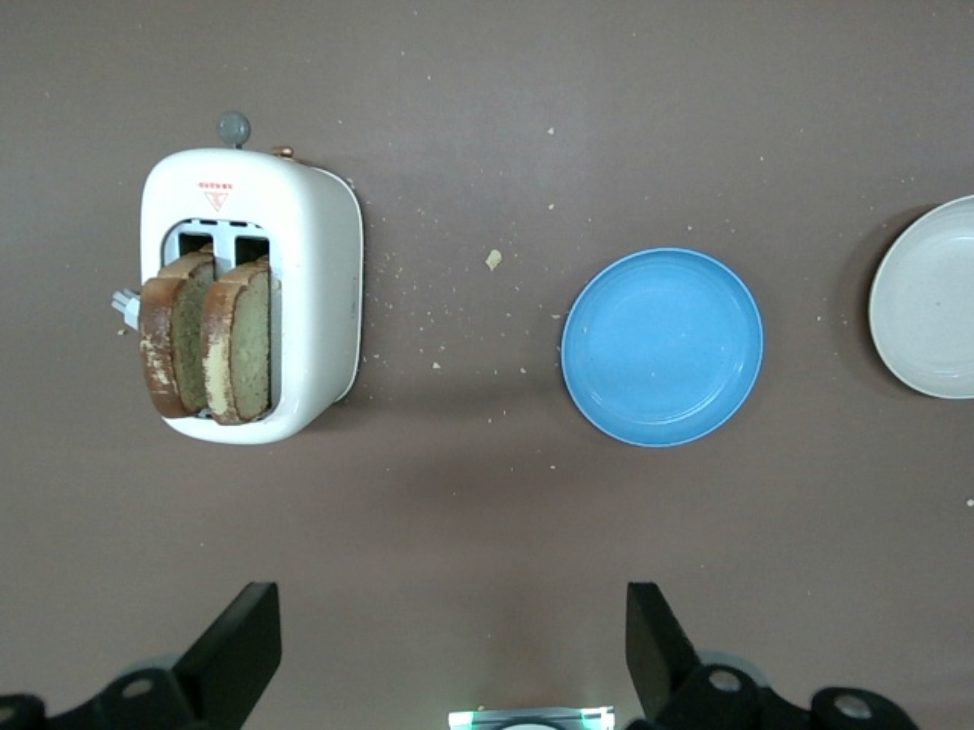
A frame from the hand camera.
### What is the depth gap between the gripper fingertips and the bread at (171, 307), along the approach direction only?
Roughly 211 mm ahead of the tips.

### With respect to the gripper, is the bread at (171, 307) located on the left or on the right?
Looks like left.

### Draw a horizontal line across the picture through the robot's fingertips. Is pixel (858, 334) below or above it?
In the picture, pixel (858, 334) is above the robot's fingertips.

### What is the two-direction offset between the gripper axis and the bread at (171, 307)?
Go 191 mm to the left and 84 mm up.

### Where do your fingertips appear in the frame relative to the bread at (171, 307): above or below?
The fingertips appear below the bread at (171, 307) in the frame.

